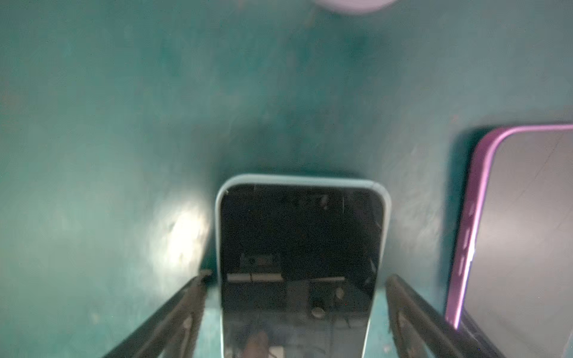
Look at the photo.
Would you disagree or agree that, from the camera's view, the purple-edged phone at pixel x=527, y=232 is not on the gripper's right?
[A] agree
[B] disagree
[B] disagree
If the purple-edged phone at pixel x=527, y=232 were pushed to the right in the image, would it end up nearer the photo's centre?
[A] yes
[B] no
[B] no
